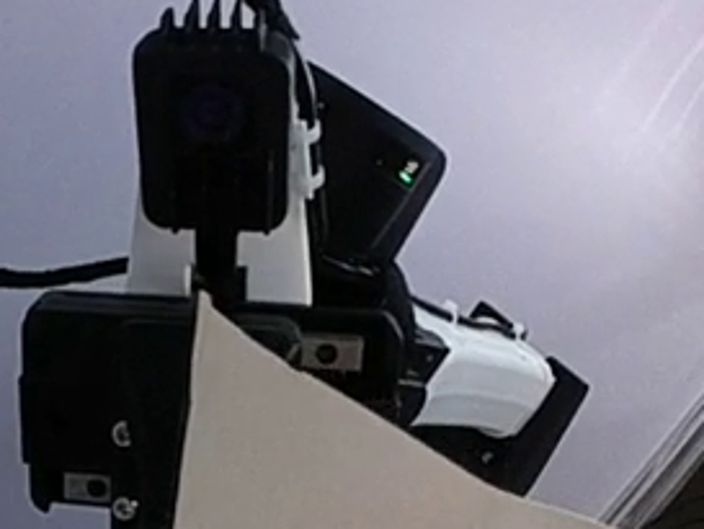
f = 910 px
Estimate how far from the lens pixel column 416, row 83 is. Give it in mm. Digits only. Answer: 763
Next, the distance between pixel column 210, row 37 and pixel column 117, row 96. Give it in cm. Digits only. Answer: 58.0
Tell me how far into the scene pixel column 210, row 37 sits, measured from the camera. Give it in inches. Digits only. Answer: 7.5
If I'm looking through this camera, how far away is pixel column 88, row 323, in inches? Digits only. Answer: 9.0
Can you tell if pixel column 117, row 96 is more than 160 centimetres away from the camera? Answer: No.
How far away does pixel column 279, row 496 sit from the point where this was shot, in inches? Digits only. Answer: 4.1
